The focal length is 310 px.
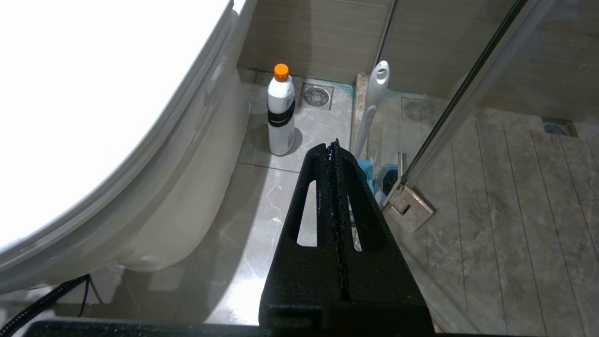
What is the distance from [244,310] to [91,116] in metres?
0.470

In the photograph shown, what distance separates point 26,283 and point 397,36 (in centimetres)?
76.6

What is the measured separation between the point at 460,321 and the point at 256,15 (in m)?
0.840

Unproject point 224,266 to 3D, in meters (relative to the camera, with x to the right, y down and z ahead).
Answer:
(-0.164, 0.212, 0.673)

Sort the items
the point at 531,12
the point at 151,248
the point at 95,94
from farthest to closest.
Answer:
the point at 151,248 > the point at 95,94 > the point at 531,12

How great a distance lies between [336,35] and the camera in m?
0.824

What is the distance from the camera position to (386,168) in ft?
1.753

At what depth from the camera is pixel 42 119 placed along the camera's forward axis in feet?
1.117

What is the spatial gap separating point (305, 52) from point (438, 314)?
72.1cm

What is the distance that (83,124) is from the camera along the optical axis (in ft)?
1.110

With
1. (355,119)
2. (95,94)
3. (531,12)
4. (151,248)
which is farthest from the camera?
(355,119)

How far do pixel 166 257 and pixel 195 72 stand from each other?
0.423m

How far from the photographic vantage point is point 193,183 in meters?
0.591

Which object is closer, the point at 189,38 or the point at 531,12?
the point at 531,12

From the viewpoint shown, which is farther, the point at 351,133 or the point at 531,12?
the point at 351,133

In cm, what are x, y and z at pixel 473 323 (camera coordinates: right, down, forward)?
(32.0, 28.5, 56.9)

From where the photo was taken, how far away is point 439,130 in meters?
0.341

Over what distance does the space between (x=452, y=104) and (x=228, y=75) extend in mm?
330

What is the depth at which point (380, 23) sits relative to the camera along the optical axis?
781mm

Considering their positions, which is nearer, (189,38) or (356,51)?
(189,38)

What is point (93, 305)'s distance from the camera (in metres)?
0.648

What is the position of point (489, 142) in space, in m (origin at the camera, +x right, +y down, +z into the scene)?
(0.192, -0.027, 0.315)

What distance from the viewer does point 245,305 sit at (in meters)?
0.638
